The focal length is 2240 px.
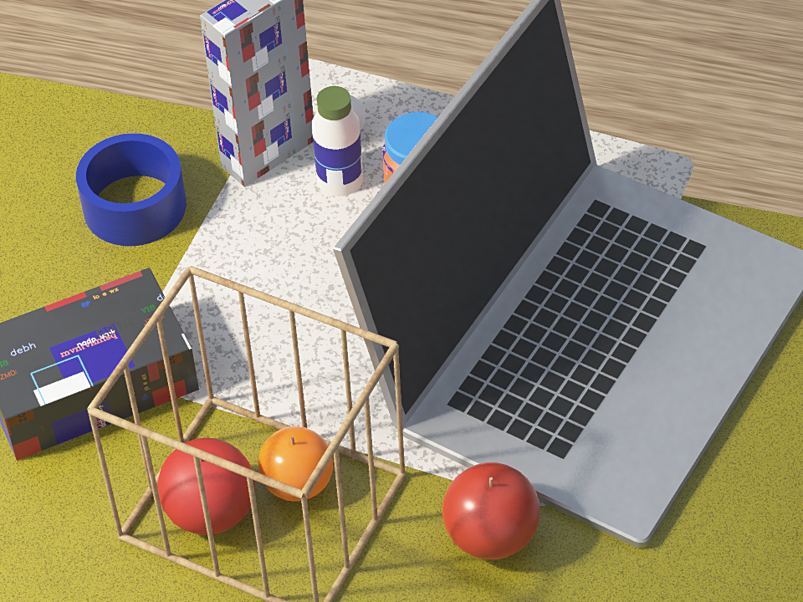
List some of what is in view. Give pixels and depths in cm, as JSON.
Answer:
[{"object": "laptop", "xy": [560, 297], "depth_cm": 194.5}]

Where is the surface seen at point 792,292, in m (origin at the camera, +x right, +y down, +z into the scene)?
(0.340, -0.008, 1.942)

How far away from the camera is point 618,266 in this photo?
77.40 inches

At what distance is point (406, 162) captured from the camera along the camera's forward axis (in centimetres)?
177.6

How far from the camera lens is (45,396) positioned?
6.026 feet

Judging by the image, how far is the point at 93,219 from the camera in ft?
6.578

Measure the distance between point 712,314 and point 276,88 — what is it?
0.435 m

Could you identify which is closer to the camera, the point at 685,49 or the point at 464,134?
the point at 464,134

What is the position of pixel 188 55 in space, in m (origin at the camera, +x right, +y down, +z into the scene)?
(-0.298, -0.344, 3.132)

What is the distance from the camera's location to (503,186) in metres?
1.909

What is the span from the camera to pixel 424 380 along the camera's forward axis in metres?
1.875

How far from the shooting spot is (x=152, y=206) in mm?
1982

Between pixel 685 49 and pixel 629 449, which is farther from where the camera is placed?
pixel 685 49

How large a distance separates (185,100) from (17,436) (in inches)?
50.78

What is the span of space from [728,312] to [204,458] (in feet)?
1.715

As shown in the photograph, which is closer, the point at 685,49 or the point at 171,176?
the point at 171,176

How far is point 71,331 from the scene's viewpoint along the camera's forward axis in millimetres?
1879

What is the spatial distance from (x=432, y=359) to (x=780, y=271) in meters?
0.325
